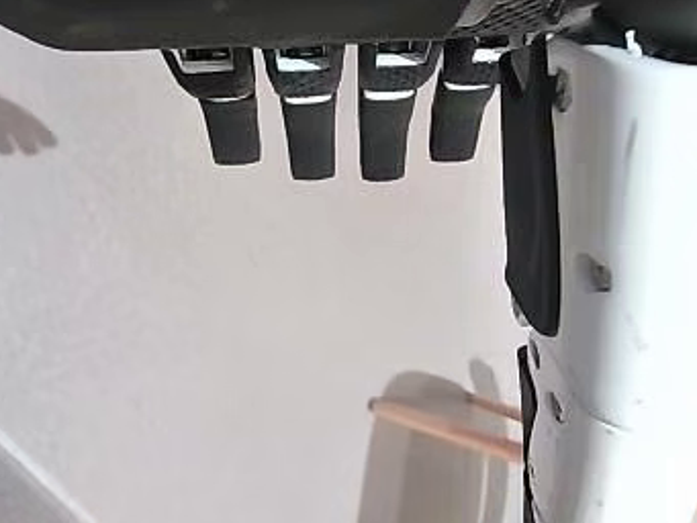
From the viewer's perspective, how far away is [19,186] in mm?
601

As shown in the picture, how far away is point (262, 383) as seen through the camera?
85.9cm

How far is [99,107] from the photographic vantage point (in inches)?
25.62

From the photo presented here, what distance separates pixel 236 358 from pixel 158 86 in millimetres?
336

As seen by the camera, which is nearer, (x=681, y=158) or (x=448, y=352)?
(x=681, y=158)

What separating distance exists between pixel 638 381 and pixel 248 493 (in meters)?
0.847

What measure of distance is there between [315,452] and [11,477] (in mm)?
428

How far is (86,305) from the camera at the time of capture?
26.10 inches

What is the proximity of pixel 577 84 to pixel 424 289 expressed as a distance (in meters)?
1.075

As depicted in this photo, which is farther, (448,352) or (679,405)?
(448,352)

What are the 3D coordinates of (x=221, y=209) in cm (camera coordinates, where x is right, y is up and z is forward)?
(-15.0, 6.1, 78.0)

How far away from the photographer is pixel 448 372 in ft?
4.004

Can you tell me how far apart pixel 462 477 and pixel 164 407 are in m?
0.727

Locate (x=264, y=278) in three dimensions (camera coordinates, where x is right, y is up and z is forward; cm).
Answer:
(-10.7, -2.3, 84.4)

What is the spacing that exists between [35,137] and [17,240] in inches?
3.77

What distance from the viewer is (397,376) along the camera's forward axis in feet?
3.589

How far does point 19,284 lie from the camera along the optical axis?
612mm

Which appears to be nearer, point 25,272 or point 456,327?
point 25,272

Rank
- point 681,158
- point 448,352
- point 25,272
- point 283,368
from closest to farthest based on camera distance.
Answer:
point 681,158 → point 25,272 → point 283,368 → point 448,352

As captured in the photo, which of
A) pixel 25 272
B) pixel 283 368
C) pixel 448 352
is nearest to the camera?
pixel 25 272

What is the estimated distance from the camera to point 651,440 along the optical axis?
8.1 centimetres

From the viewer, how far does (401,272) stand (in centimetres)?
107.7

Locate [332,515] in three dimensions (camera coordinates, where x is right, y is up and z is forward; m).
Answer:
(-0.024, -0.373, 0.996)
